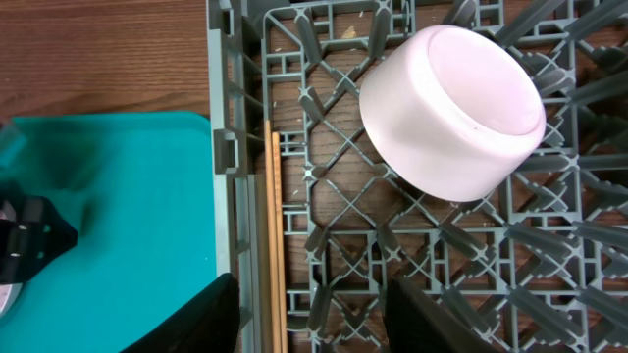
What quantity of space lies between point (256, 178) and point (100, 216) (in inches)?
7.54

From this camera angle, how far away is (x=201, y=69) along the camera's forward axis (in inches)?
12.49

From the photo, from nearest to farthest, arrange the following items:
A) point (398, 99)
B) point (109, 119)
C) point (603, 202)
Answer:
point (398, 99), point (603, 202), point (109, 119)

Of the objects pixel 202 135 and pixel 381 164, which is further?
pixel 202 135

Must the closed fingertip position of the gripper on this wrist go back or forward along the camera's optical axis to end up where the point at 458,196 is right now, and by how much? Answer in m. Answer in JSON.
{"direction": "forward", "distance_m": 0.100}

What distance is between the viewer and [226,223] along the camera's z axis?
20.7 centimetres

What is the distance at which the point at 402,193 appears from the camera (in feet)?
0.898

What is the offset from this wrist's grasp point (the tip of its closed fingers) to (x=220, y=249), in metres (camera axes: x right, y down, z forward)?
(-0.059, 0.014, 0.113)

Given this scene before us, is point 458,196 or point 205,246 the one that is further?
point 205,246

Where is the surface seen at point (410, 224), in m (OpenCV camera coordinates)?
(0.087, 0.043, 0.278)

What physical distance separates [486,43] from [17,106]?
1.501 ft

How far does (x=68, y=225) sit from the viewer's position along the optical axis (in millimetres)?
298

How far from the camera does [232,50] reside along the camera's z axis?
0.232 metres

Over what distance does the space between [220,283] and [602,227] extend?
0.924 ft

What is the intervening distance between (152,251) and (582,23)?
419 mm

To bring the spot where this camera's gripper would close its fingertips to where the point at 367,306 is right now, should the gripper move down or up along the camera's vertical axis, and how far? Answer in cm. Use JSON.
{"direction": "down", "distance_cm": 8.1}

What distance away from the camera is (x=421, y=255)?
275 mm

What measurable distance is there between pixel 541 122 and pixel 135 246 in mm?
355

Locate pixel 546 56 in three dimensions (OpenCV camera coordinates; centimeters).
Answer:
(19.5, -9.9, 26.2)

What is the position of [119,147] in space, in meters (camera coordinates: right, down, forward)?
(-0.197, -0.028, 0.325)

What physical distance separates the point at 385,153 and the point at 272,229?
0.127 m

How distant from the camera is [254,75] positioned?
293 millimetres

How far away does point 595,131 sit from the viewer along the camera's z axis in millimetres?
248

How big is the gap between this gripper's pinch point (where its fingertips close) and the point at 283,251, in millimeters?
190

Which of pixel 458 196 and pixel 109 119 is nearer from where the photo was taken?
pixel 458 196

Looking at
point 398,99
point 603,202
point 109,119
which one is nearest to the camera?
point 398,99

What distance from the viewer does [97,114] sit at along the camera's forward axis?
0.323m
